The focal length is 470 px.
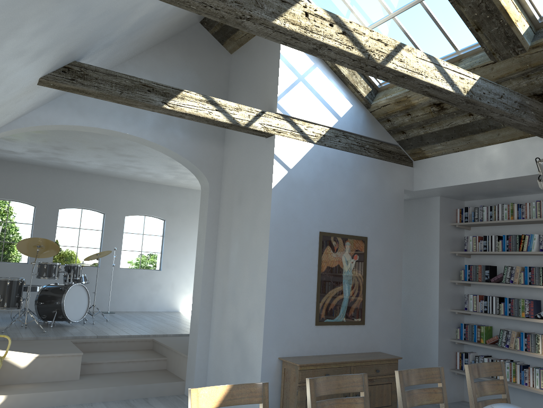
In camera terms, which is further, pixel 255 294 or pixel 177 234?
pixel 177 234

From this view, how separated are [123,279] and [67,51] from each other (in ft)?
24.6

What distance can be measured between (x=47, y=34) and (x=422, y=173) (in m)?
4.69

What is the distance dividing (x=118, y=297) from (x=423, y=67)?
873 centimetres

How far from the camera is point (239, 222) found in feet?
18.4

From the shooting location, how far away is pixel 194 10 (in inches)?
108

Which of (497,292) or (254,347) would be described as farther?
(497,292)

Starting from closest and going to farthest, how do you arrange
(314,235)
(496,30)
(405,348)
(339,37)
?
(339,37)
(496,30)
(314,235)
(405,348)

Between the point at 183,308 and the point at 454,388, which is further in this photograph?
the point at 183,308

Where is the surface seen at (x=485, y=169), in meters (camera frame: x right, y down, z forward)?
(2.46, -0.39, 5.41)

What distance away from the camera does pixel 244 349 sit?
5.15 metres

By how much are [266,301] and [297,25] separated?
2.92 m

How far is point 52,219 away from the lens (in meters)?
9.78

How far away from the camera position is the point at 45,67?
3.76m

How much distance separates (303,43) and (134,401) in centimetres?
454

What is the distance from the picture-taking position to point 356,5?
201 inches

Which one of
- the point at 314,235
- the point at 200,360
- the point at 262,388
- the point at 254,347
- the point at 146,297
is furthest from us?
the point at 146,297

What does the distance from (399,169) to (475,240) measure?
148cm

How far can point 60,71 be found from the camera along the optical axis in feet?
13.3

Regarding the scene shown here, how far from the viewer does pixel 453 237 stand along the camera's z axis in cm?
663

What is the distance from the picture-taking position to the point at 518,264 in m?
6.05

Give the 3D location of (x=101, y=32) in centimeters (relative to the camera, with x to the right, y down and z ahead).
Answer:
(-137, -138, 378)

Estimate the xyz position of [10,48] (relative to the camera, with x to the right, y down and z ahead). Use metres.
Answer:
(-1.60, -0.95, 2.89)
